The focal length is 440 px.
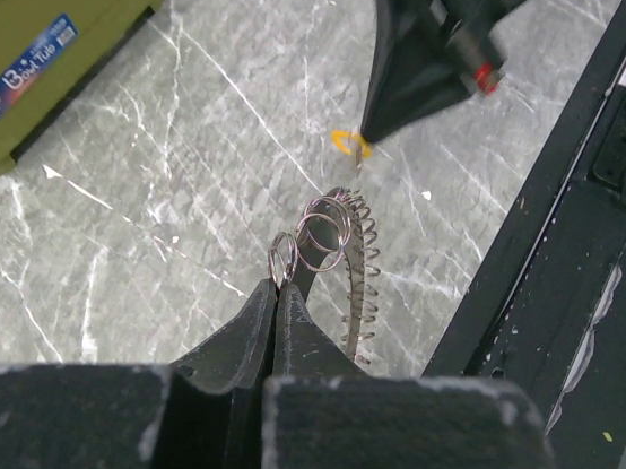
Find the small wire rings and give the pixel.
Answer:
(316,241)

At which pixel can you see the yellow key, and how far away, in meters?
(347, 141), 0.450 meters

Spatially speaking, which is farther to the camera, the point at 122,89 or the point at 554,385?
the point at 122,89

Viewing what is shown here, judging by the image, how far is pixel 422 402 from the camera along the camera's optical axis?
0.03 m

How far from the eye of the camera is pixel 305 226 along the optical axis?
16.8 cm

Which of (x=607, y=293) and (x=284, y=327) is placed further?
(x=607, y=293)

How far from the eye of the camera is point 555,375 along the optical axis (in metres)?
0.36

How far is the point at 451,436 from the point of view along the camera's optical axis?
0.102 feet

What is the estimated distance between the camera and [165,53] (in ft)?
1.64

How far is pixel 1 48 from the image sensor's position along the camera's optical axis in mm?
371

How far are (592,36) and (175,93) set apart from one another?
45.5cm

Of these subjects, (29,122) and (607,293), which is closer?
(607,293)

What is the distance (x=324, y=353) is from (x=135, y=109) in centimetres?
46.4

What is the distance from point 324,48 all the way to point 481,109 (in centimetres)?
18.2

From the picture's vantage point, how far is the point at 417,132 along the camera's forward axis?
1.477 ft

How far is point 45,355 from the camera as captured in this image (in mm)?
388

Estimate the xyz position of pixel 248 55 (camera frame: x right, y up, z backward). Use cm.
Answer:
(-7.3, 20.0, -49.4)

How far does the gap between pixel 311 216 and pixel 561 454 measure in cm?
31.3

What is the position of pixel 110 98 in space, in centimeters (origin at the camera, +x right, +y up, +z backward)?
(-22.5, 15.0, -48.2)
